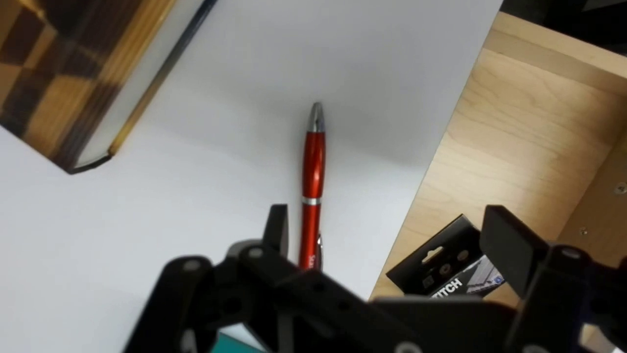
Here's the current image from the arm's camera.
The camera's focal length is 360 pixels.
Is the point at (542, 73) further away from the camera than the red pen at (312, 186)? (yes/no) yes
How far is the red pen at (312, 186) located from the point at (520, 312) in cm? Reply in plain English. The estimated distance from the point at (520, 312) to the red pen at (312, 186) is 13.6 centimetres.
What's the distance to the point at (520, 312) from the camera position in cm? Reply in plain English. The point at (520, 312) sits 8.0 centimetres from the camera.
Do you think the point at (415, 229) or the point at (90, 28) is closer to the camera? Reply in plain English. Of the point at (415, 229) and the point at (90, 28), the camera is closer to the point at (90, 28).
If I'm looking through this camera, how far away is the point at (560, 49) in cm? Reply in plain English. The range from the camera to the point at (560, 49) is 25.4 centimetres.
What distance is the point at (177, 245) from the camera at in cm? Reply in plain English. The point at (177, 245) sits 23.4 centimetres from the camera.
